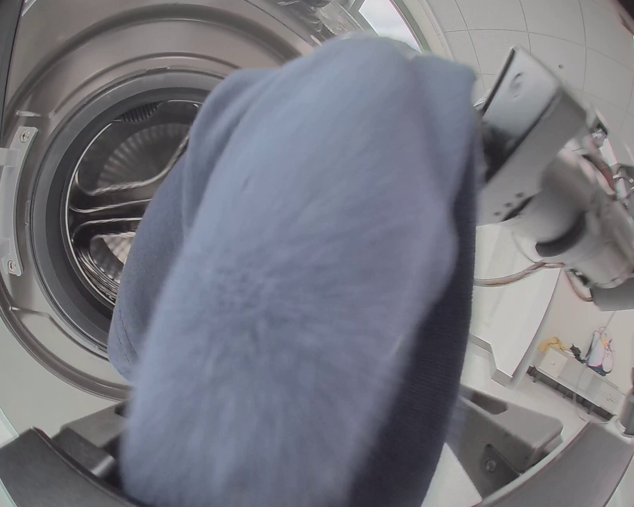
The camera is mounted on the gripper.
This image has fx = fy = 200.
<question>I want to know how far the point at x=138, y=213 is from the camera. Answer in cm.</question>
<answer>32.8</answer>
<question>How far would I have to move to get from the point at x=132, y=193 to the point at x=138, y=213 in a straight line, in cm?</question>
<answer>4.4</answer>
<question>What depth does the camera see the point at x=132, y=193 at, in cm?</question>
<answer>30.8</answer>
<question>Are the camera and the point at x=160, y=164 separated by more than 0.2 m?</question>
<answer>Yep.</answer>
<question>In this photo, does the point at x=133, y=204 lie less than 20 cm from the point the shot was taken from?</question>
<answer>Nope.</answer>
